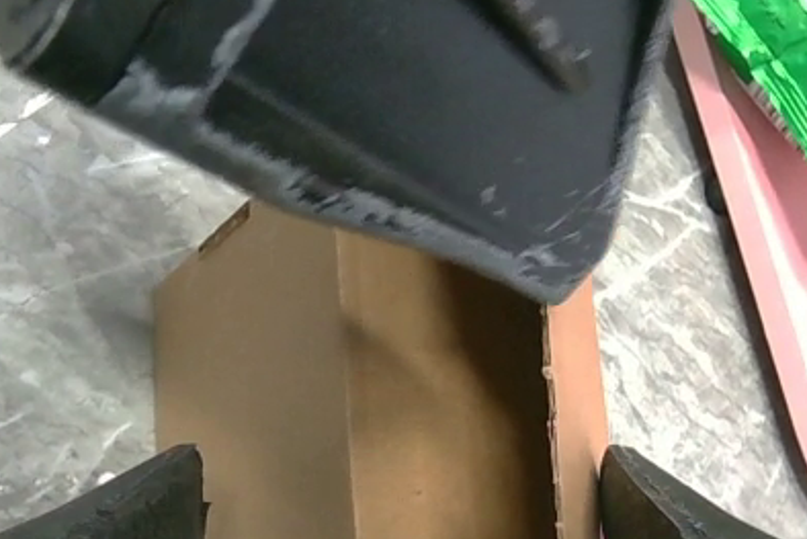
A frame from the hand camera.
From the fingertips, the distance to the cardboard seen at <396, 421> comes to 0.012 m.
